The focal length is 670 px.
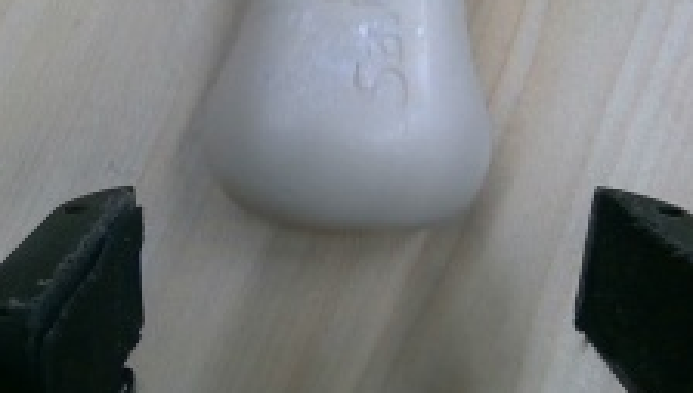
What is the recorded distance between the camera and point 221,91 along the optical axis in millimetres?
118

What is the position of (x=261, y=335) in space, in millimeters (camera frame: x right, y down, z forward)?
(-18, 28, 136)

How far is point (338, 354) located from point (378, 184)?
4.2 centimetres

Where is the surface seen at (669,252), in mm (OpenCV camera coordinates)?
(38, 6, 81)

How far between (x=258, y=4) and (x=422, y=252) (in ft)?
0.194

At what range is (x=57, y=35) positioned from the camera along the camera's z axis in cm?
14.4

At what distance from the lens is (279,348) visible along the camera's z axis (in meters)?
0.136

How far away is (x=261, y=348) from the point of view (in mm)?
136

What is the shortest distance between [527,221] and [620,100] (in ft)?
0.108

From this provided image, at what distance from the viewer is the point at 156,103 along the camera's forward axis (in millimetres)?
143

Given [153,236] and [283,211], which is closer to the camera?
[283,211]

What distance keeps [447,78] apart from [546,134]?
3.9cm

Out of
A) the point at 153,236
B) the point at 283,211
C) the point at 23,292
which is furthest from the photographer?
the point at 153,236

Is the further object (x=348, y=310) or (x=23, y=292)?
(x=348, y=310)

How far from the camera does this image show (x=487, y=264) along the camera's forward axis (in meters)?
0.140

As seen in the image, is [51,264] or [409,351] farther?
[409,351]

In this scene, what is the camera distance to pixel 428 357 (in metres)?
0.137

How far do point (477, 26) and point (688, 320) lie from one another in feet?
0.283

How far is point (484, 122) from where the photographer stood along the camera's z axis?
4.77 inches

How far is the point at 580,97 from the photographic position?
0.146 meters

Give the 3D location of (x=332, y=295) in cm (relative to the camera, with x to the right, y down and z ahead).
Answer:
(-0.3, 2.0, 13.8)

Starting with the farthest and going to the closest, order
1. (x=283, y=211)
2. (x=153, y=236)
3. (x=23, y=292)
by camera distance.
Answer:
(x=153, y=236) → (x=283, y=211) → (x=23, y=292)

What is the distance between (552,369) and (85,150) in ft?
0.351
